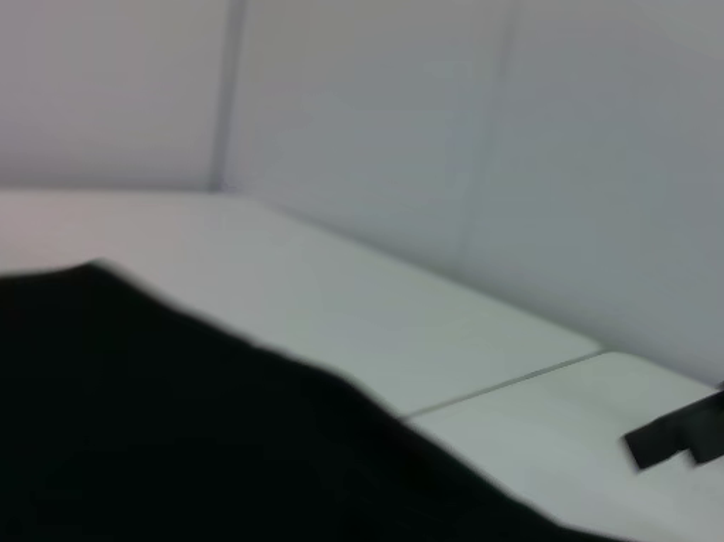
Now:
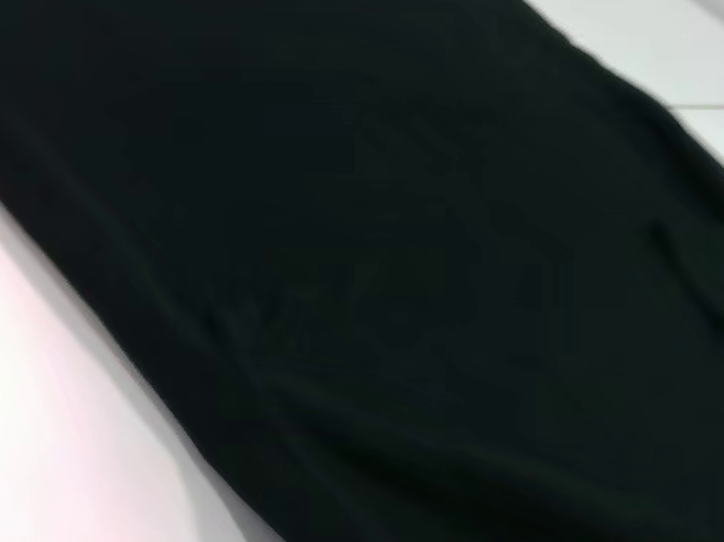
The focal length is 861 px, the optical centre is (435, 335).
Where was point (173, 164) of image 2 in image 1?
out of view
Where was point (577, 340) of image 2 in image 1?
out of view
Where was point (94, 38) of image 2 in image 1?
out of view
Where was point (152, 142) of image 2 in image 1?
out of view
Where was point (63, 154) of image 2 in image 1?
out of view
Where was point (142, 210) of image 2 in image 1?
out of view
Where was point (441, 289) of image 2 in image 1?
out of view
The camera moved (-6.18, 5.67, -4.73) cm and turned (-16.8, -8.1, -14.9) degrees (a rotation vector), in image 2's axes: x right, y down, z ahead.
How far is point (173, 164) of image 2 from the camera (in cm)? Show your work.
Match in image 1: out of view, so can't triangulate
Depth by eye ≈ 36.2 cm
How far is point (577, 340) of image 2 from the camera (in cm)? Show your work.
Match in image 1: out of view, so can't triangulate
Depth by eye ≈ 38.7 cm
